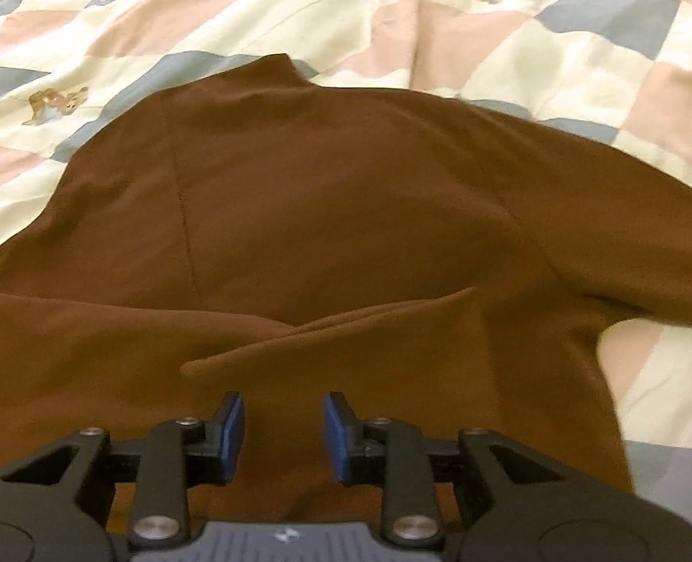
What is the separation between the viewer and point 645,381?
211 mm

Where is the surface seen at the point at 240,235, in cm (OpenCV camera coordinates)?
(-5.8, -2.6, 23.5)

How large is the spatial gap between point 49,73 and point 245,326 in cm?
36.7

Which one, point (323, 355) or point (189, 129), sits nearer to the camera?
point (323, 355)

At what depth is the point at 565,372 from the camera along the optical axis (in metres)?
0.21

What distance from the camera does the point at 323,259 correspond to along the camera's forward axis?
0.22 metres

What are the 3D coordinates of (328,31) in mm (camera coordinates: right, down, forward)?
(-8, -200, 313)

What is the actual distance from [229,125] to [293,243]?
10.2 cm

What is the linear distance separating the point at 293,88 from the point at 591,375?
0.822 feet

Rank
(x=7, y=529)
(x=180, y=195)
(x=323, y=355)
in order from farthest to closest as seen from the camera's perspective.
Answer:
1. (x=180, y=195)
2. (x=323, y=355)
3. (x=7, y=529)

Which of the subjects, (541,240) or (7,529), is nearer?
(7,529)

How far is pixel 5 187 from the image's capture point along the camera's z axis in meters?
0.28

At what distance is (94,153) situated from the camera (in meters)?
0.28

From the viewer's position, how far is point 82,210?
263 millimetres

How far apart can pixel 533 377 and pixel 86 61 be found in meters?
0.44

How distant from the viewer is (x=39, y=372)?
0.698 ft

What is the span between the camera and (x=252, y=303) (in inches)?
8.72

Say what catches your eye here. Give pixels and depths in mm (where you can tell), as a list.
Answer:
- checked quilt (1, 66): 349 mm
- brown shirt (330, 333)
